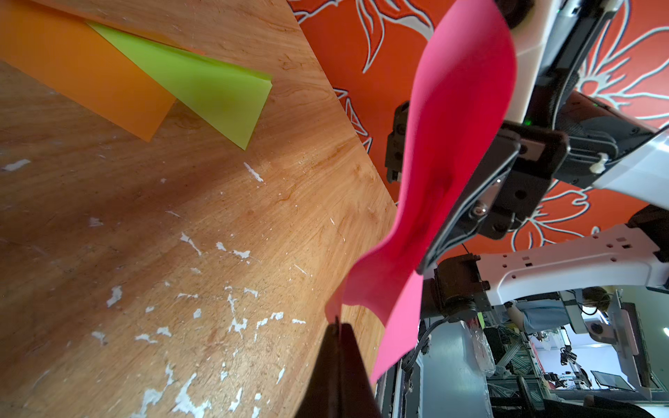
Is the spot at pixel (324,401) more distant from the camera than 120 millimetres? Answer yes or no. No.
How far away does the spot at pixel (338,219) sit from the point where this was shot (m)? Close to 0.382 metres.
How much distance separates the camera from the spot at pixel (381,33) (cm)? It's 59.4 centimetres away.
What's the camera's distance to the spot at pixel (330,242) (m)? That's 0.340 metres.
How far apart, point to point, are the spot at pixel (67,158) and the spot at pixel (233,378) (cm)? It comes to 17.9 centimetres.
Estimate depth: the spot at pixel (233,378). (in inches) Close to 7.0 inches.
